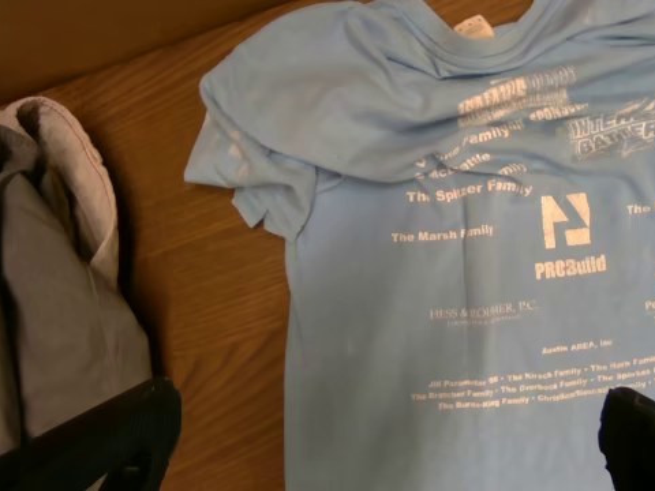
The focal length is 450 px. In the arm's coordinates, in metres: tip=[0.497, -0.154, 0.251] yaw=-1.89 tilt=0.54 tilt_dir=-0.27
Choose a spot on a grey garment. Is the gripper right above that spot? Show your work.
Grey garment: at (51, 338)
Spot straight below the gripper: (400, 317)
Gap right in the picture ≈ -0.221 m
Gap up in the picture ≈ -0.012 m
Picture right, in the arm's axes = (cos(yaw), sin(yaw)) = (cos(-1.89), sin(-1.89)) = (-0.314, -0.949)
Picture up, in the arm's axes = (-sin(yaw), cos(yaw)) = (0.949, -0.314)
Move = gap right × picture right + gap up × picture up = -0.221 × (-0.314, -0.949) + (-0.012) × (0.949, -0.314) = (0.058, 0.213) m
New position = tip + move = (0.497, -0.154) + (0.058, 0.213) = (0.555, 0.059) m
Length of the move = √(0.058² + 0.213²) = 0.221 m
Lined up (within 0.02 m)? 0.221 ≥ 0.02, so no
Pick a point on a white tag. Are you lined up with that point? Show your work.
White tag: at (475, 27)
Spot straight below the gripper: (400, 317)
Gap right in the picture ≈ 0.057 m
Gap up in the picture ≈ 0.228 m
Picture right, in the arm's axes = (cos(yaw), sin(yaw)) = (cos(-1.89), sin(-1.89)) = (-0.314, -0.949)
Picture up, in the arm's axes = (-sin(yaw), cos(yaw)) = (0.949, -0.314)
Move = gap right × picture right + gap up × picture up = 0.057 × (-0.314, -0.949) + 0.228 × (0.949, -0.314) = (0.198, -0.126) m
New position = tip + move = (0.497, -0.154) + (0.198, -0.126) = (0.695, -0.280) m
Length of the move = √(0.198² + (-0.126)²) = 0.235 m
Lined up (within 0.02 m)? 0.235 ≥ 0.02, so no
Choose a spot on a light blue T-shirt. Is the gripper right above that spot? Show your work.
Light blue T-shirt: at (538, 190)
Spot straight below the gripper: (400, 317)
Gap right in the picture ≈ 0.108 m
Gap up in the picture ≈ 0.101 m
Picture right, in the arm's axes = (cos(yaw), sin(yaw)) = (cos(-1.89), sin(-1.89)) = (-0.314, -0.949)
Picture up, in the arm's axes = (-sin(yaw), cos(yaw)) = (0.949, -0.314)
Move = gap right × picture right + gap up × picture up = 0.108 × (-0.314, -0.949) + 0.101 × (0.949, -0.314) = (0.062, -0.134) m
New position = tip + move = (0.497, -0.154) + (0.062, -0.134) = (0.559, -0.288) m
Length of the move = √(0.062² + (-0.134)²) = 0.148 m
Lined up (within 0.02 m)? 0.148 ≥ 0.02, so no
